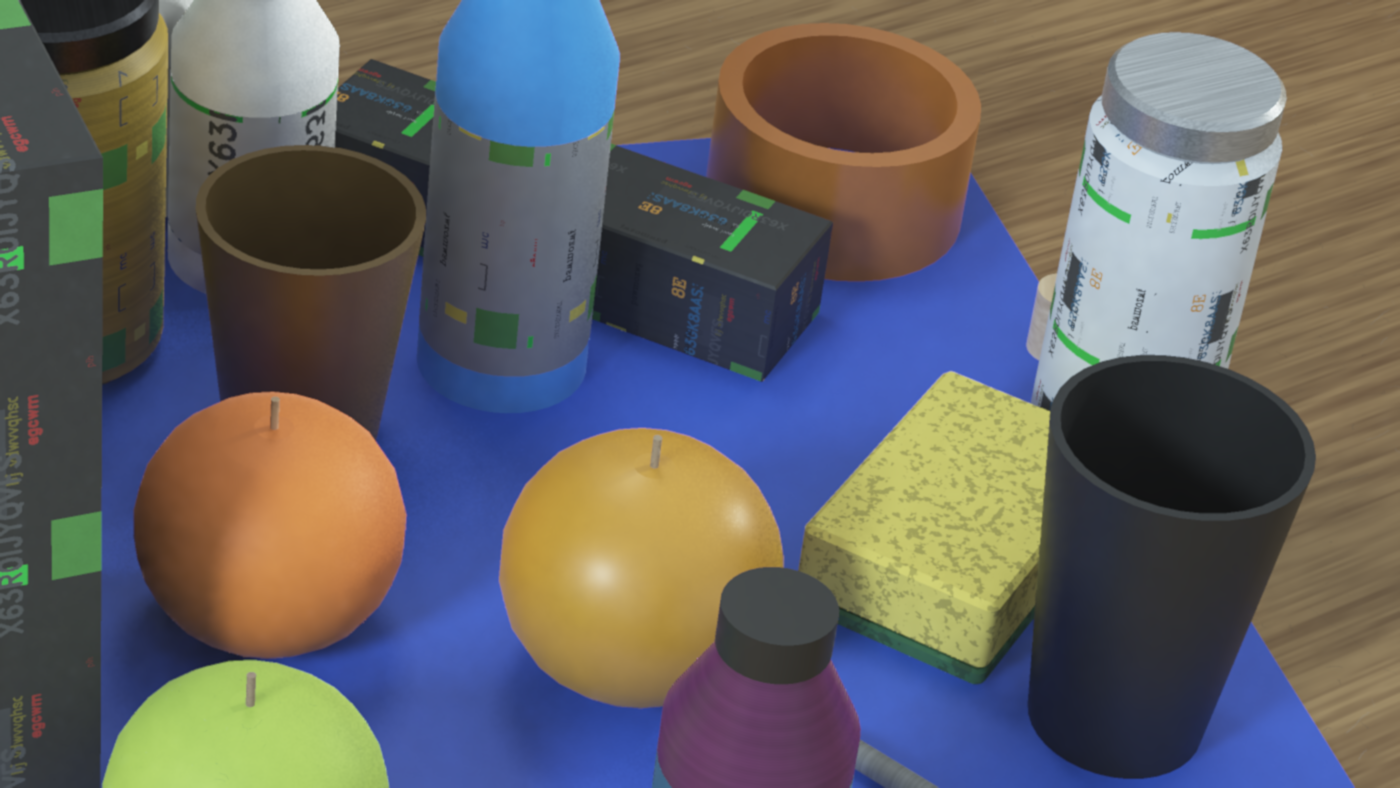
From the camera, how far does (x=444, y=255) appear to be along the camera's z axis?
1.110 meters

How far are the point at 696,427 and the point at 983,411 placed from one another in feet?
0.315

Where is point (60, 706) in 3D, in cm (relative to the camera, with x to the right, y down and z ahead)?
(-17.3, 8.5, 94.8)

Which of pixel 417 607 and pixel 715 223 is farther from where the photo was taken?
pixel 715 223

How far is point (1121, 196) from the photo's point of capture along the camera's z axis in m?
1.072

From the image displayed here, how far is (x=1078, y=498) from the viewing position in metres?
0.971

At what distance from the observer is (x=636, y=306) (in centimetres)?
117.0

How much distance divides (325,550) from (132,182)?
15.8 centimetres

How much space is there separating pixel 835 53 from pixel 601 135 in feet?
0.630

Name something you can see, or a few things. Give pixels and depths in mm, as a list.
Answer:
- jar [1165,207]: 1067 mm

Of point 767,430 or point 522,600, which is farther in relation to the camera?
point 767,430

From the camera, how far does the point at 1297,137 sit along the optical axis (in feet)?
4.344

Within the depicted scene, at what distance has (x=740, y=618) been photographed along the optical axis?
87.0cm

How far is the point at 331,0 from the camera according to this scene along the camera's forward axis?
1329 mm

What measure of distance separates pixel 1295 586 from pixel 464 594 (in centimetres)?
26.4

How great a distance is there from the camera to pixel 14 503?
0.899m

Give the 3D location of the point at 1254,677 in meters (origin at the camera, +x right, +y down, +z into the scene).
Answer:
(0.170, 0.087, 1.071)

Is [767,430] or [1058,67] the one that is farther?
[1058,67]
